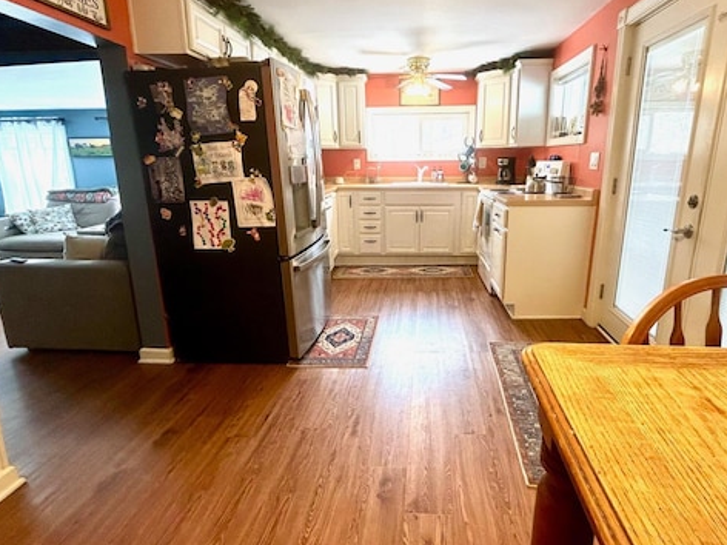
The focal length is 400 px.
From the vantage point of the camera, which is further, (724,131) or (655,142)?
(655,142)

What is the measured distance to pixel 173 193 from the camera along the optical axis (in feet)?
7.57

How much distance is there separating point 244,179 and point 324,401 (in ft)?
4.13

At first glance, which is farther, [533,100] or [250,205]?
[533,100]

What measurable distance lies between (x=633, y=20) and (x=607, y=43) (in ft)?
1.12

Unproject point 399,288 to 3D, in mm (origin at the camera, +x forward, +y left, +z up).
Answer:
(3822, -366, -145)

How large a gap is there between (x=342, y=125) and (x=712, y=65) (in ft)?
11.4

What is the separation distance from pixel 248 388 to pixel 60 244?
3.76 metres

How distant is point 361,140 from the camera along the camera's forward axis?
452 centimetres

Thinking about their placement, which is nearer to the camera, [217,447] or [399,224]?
[217,447]

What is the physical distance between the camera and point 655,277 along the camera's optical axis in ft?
6.83

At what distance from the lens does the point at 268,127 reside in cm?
212

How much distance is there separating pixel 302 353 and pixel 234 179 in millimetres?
1114

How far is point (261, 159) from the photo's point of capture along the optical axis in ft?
7.16

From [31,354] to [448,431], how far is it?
2.73m

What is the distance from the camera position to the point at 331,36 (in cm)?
325

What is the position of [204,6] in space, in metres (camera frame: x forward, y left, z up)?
(2.30, 0.89, 1.52)

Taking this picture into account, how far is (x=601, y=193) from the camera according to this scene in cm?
256

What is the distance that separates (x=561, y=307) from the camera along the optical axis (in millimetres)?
2968

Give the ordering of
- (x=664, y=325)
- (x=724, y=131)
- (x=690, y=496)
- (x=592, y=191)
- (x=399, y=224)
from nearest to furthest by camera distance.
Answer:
1. (x=690, y=496)
2. (x=724, y=131)
3. (x=664, y=325)
4. (x=592, y=191)
5. (x=399, y=224)

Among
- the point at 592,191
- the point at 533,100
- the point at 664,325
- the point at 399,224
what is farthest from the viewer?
the point at 399,224

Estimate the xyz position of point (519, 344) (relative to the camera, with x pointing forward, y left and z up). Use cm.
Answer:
(262, -106, -47)

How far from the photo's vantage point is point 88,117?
6.88 m
